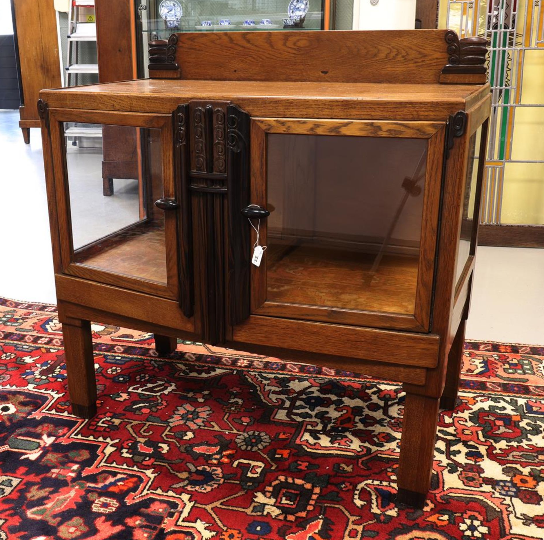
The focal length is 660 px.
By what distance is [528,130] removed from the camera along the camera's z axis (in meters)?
3.81

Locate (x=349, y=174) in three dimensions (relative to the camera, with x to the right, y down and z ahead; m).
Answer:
(0.19, -0.23, 1.60)

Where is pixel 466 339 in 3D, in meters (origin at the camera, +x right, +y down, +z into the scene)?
(0.76, 0.27, 2.58)

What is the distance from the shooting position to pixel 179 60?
83.6 inches

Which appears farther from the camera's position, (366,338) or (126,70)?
(126,70)

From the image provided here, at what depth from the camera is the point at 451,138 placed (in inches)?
52.4

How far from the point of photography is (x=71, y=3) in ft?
20.2

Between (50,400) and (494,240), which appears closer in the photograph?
(50,400)

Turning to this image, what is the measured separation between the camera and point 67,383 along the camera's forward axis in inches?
86.0

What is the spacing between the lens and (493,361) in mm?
2397

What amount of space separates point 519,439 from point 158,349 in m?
1.26

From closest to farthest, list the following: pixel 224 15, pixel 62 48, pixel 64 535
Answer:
pixel 64 535
pixel 224 15
pixel 62 48

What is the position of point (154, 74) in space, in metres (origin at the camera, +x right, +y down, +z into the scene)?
(-0.38, -0.63, 2.14)

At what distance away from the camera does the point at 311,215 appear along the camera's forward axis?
5.52 feet

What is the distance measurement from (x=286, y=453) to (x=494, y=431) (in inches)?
24.9

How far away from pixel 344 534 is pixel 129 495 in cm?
54

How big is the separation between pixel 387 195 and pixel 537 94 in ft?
8.78

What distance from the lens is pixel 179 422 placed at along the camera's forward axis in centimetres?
198

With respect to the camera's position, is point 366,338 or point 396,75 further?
point 396,75

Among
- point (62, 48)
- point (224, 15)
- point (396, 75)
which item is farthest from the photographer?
point (62, 48)

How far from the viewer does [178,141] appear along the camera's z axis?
1.52 meters

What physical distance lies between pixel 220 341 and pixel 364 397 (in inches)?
27.7

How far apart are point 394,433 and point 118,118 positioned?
1.18 metres
